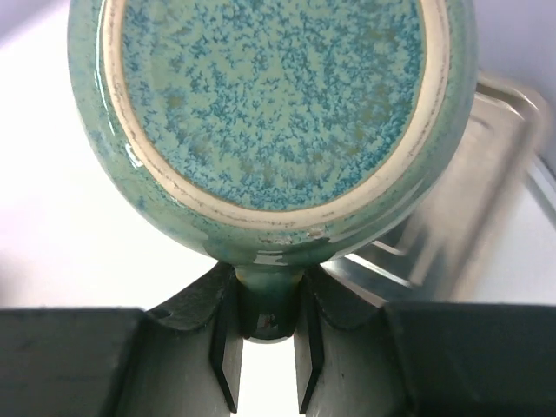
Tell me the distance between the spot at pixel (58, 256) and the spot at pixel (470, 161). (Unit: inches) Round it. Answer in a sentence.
The spot at pixel (58, 256) and the spot at pixel (470, 161) are 19 inches apart.
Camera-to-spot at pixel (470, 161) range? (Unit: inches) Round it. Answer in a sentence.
The camera is separated from the spot at pixel (470, 161) by 13 inches.
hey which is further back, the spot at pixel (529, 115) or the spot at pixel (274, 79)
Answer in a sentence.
Comparing the spot at pixel (529, 115) with the spot at pixel (274, 79), the object at greater depth is the spot at pixel (529, 115).
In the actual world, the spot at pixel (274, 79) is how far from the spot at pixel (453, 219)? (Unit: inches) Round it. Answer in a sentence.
As the crow flies, the spot at pixel (274, 79) to the spot at pixel (453, 219) is 12 inches.
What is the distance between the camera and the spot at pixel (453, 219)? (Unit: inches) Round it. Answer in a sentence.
The range from the camera to the spot at pixel (453, 219) is 13 inches.
